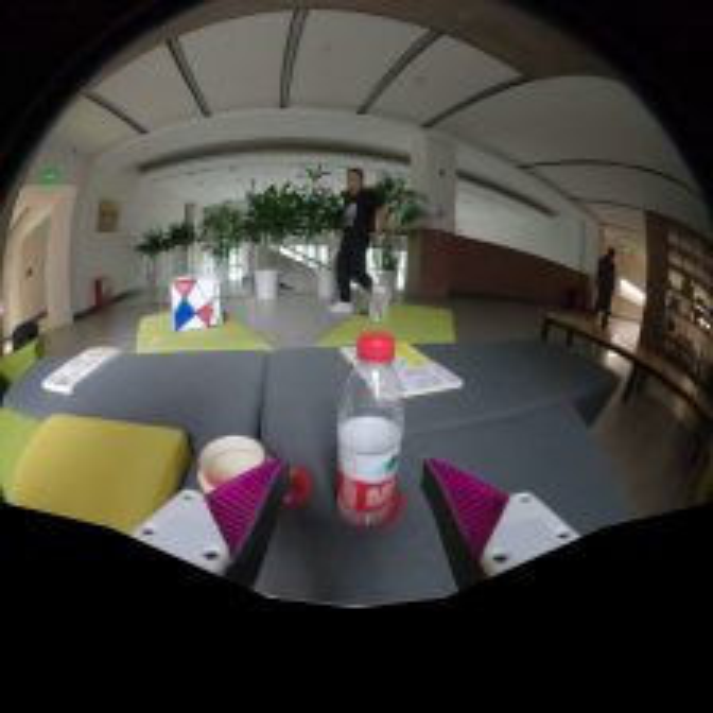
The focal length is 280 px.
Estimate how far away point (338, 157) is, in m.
4.838
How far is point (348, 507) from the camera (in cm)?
28.6
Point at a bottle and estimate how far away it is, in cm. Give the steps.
Position in the image: (370, 421)
Edges: (338, 428), (402, 428)
Span in pixels = 402 - 338 = 64 px
Actual span ≈ 5.8 cm
Distance from the camera = focal length × actual span / span in pixels = 280 × 5.8 / 64 = 25.4 cm
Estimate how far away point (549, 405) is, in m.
0.580
